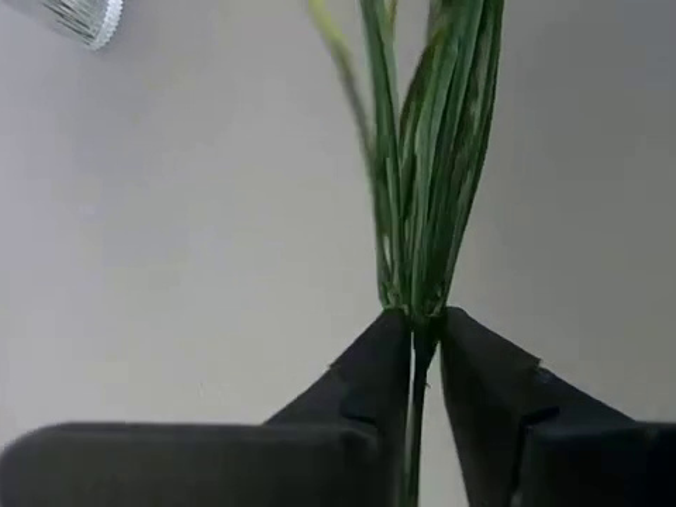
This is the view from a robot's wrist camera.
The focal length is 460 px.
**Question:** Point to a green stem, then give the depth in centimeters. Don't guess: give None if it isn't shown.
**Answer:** (420, 168), 9.6 centimetres

